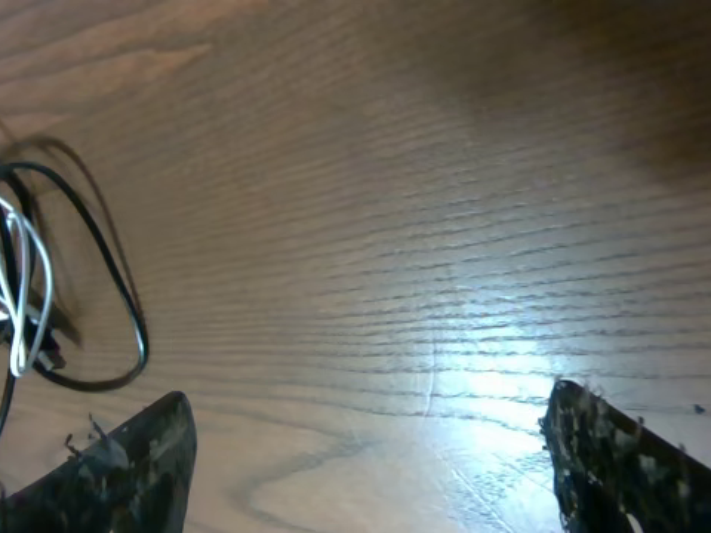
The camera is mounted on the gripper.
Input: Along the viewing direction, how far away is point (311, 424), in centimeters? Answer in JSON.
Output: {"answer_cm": 23.1}
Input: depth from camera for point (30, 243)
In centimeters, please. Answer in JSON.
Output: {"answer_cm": 29.1}
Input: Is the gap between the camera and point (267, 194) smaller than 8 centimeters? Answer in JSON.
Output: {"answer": false}
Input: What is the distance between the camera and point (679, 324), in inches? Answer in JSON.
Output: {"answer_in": 5.8}
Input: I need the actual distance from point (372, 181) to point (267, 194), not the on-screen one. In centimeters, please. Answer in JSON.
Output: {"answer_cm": 5.0}
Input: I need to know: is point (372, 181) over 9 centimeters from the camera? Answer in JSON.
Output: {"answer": true}
